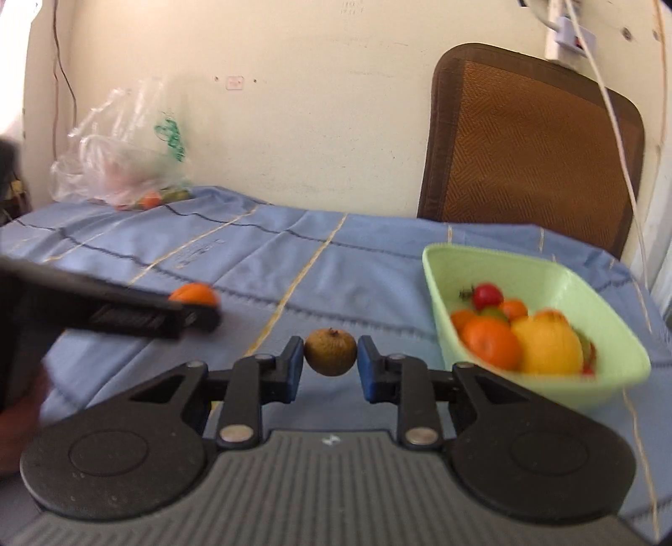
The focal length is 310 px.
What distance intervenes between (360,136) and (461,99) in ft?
0.517

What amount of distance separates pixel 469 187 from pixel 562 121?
18.0 centimetres

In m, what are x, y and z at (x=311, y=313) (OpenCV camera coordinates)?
(-0.015, 0.035, 0.252)

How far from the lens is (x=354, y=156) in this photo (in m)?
0.447

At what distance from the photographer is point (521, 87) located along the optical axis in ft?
1.004

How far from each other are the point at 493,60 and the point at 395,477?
1.486 feet

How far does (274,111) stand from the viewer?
444 mm

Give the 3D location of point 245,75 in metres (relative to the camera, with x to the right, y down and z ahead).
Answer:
(-0.136, -0.316, 0.424)

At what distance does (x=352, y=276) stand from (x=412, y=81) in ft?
0.955

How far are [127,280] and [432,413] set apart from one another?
0.304m

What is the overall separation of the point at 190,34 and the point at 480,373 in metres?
0.629

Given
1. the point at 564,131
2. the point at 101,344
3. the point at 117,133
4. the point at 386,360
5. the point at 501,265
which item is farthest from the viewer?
the point at 117,133

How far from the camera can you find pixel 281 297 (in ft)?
0.883

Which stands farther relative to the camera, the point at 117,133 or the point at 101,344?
the point at 117,133

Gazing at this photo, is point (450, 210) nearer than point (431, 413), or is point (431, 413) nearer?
point (431, 413)

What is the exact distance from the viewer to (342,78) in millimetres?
395

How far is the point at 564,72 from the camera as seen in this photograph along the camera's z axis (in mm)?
272

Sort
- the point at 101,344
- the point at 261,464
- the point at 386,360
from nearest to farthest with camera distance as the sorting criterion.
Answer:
the point at 261,464 < the point at 386,360 < the point at 101,344

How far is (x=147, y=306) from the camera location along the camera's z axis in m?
0.123

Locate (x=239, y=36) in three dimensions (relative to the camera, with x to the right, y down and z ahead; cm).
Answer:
(-14.7, -38.4, 39.3)

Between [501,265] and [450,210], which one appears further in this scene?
[450,210]

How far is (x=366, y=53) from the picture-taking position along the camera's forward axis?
14.50 inches

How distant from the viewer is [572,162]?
33.3 centimetres
